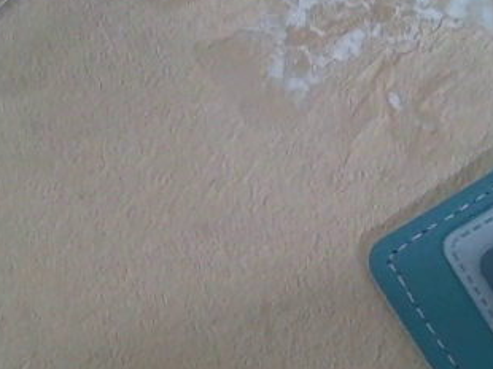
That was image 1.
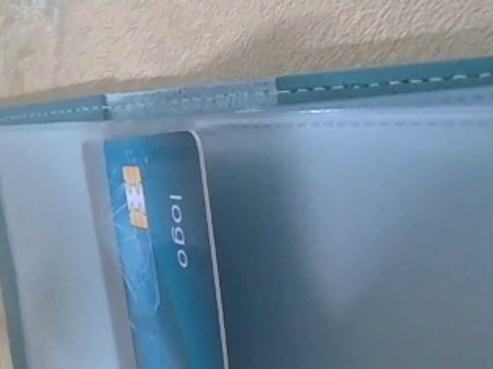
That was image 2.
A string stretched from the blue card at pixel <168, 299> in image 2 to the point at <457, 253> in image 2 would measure 1.9 inches.
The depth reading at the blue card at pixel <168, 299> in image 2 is 4.2 inches.
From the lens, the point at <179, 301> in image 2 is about 4.1 inches away.
